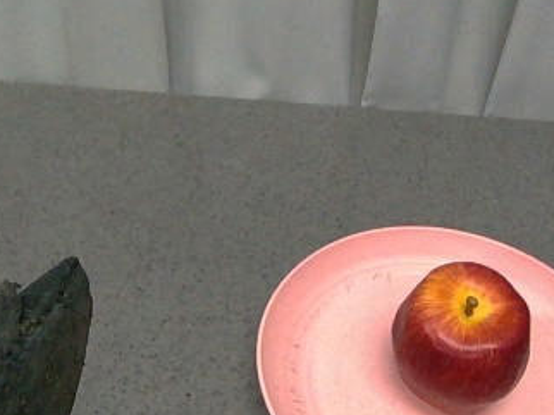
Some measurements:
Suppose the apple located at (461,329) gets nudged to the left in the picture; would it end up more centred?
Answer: yes
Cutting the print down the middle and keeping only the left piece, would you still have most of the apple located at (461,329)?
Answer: no
